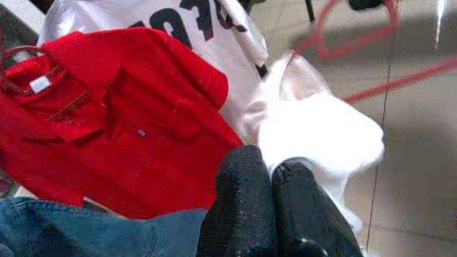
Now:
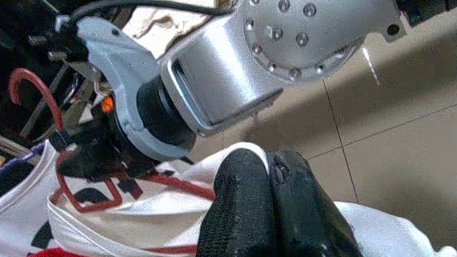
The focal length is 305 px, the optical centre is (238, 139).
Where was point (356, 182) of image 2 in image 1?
[387, 108]
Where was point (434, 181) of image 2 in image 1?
out of view
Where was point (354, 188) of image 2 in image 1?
[383, 111]
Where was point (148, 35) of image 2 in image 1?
out of view
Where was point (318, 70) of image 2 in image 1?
out of view
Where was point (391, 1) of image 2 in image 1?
out of view
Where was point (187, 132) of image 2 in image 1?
out of view
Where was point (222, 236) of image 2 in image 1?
on the gripper
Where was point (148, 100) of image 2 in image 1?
out of view
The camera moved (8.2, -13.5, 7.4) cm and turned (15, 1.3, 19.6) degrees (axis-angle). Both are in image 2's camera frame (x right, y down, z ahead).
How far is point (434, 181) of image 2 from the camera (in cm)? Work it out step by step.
Same point in image 1: out of view, so can't triangulate
Depth by eye ≈ 83.6 cm
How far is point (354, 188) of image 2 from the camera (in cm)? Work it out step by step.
Same point in image 1: (383, 111)
Lens distortion: small
Without the rotation = (383, 111) rotated by (-15, -1.3, -19.6) degrees = (369, 144)
Disparity in y = 144 - 188 = -44 px
Pixels from centre = 144 - 139 = 5 px
Depth = (focal length * move down - pixels from centre * move ahead) / disparity = (305 * (-13.5) - 5 * 7.4) / (-44) = (-4117.5 - 37) / (-44) = -4154.5 / (-44) = 94.4 cm
